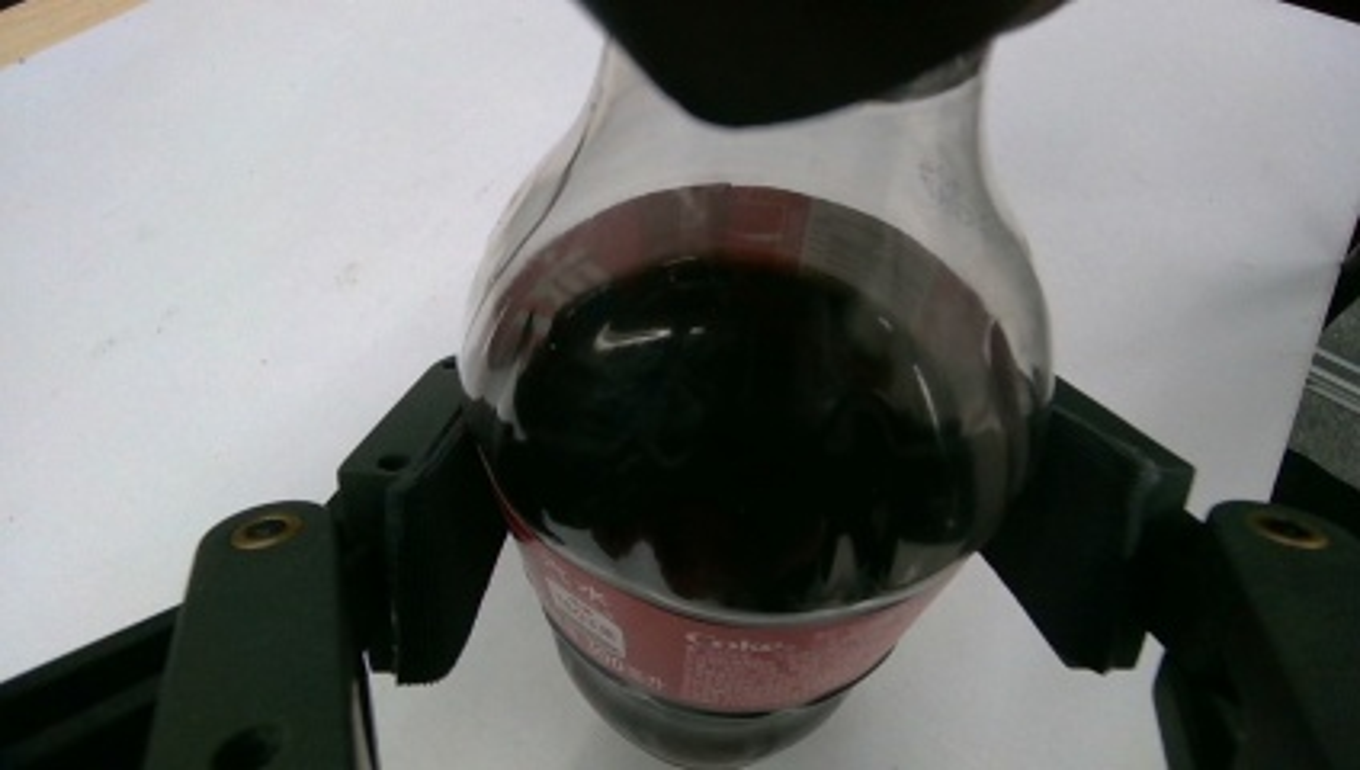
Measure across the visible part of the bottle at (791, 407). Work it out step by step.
True size ≈ 6.6 cm
Edges: (472, 402), (1043, 412)
Apparent size = √((1043 - 472)² + (412 - 402)²) = 571 px
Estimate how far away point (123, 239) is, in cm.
24.9
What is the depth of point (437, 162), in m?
0.273
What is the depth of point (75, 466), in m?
0.200
